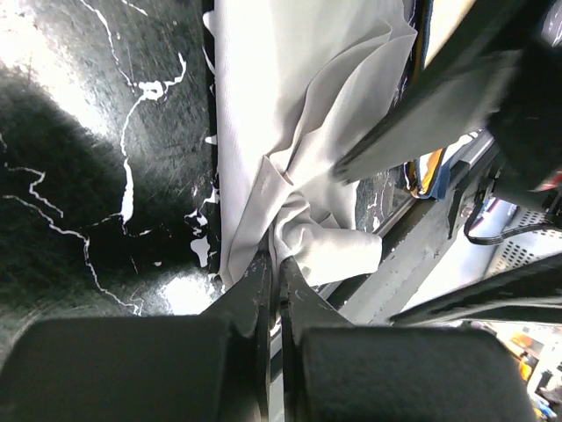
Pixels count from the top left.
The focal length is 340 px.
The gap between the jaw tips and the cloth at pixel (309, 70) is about 8cm.
